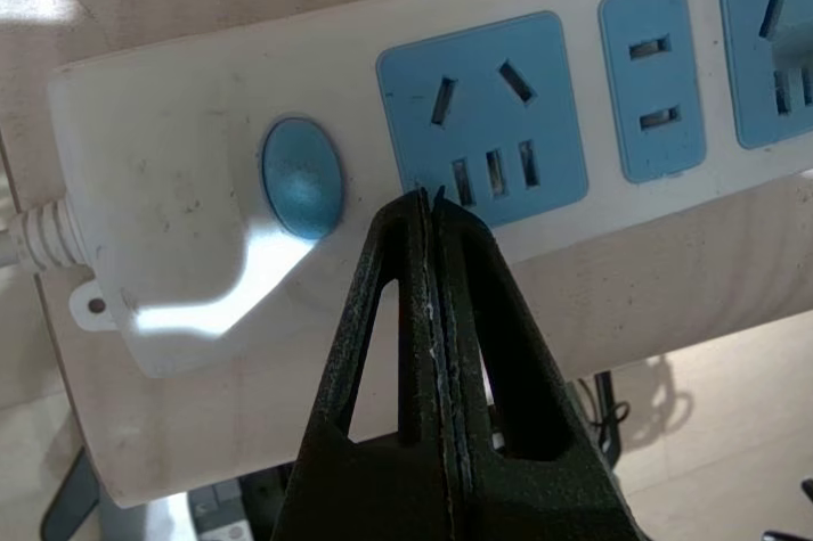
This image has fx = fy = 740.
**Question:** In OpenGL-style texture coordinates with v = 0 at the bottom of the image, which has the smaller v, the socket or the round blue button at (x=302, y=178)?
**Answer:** The round blue button.

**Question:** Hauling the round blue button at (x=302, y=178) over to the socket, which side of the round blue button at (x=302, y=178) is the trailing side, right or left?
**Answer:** Left.

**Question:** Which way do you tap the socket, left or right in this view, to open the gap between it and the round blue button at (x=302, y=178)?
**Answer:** Right.

